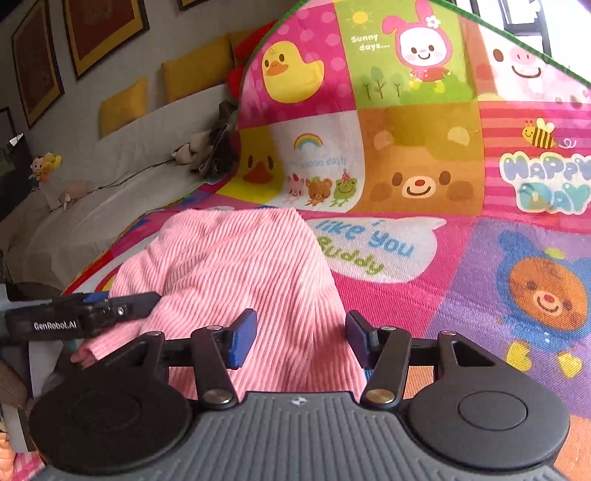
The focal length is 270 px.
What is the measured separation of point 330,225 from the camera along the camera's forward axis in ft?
0.942

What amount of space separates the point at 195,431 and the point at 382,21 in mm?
480

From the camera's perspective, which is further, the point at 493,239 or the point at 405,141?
the point at 405,141

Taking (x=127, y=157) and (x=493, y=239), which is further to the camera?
(x=127, y=157)

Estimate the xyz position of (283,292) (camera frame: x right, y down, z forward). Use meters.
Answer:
(-0.009, 0.023, 0.149)

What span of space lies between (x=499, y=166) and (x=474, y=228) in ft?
0.435

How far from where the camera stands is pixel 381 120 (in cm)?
37.9

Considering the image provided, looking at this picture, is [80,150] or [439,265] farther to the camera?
[80,150]

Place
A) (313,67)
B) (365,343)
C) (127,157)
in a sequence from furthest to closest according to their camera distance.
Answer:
(127,157) → (313,67) → (365,343)

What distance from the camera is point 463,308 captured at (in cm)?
17.0

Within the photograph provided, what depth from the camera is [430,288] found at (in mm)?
194

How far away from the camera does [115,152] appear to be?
121.6 cm

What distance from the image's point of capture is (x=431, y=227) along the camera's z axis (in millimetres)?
250

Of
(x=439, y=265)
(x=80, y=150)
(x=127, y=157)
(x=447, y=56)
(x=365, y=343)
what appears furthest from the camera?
(x=80, y=150)

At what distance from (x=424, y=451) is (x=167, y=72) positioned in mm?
1541

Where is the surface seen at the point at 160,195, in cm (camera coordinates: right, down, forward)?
(-42.9, -16.8, 76.1)

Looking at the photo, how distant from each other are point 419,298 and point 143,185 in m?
1.051

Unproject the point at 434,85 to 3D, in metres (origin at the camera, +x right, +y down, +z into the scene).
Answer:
(0.199, -0.242, 0.317)

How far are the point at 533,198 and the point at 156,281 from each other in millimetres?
407

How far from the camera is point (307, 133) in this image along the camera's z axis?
17.39 inches

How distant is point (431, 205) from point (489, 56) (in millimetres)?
258

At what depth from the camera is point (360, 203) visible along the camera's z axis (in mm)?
414

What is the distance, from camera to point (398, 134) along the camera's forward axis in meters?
0.374
